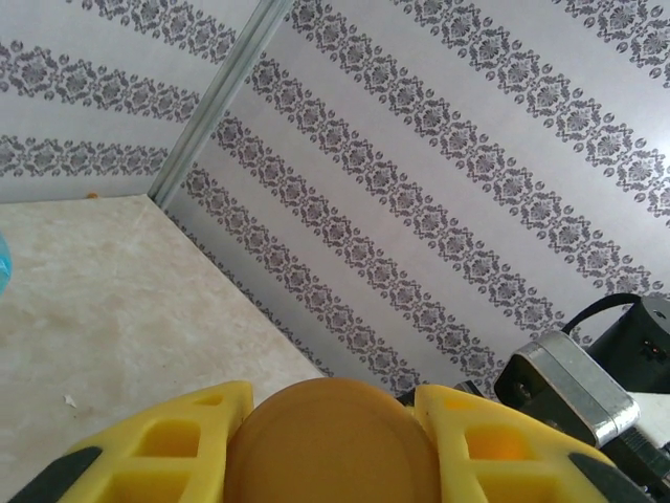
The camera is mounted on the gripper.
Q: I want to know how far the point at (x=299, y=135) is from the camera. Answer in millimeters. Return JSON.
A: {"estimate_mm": 790}
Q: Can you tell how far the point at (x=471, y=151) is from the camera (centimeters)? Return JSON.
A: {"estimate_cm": 69.3}
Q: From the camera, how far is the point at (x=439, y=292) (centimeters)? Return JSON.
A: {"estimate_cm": 75.8}
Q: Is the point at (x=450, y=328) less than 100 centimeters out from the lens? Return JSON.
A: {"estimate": true}
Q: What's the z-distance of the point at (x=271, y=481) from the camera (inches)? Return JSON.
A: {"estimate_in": 2.6}
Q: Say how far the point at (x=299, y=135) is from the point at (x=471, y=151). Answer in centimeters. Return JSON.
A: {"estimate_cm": 31.6}
